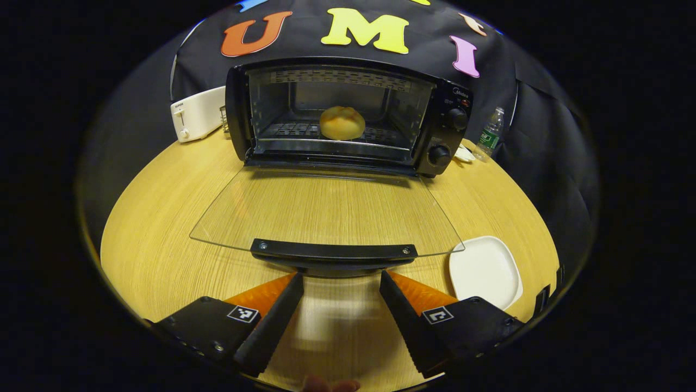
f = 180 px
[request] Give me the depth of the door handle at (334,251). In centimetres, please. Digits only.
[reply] 12.3
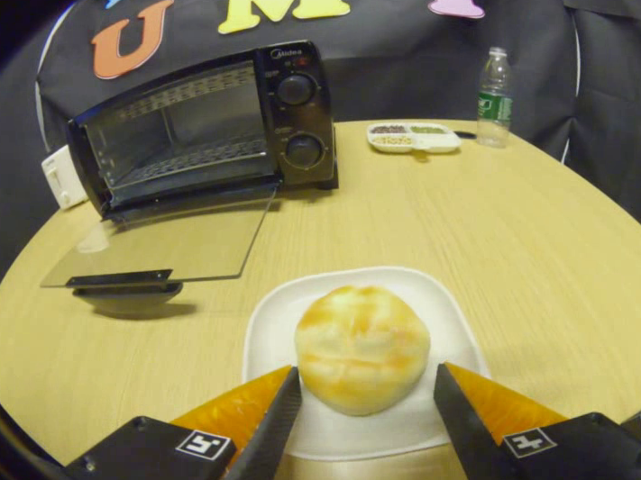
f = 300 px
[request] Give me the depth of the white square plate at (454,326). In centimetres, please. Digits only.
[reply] 16.0
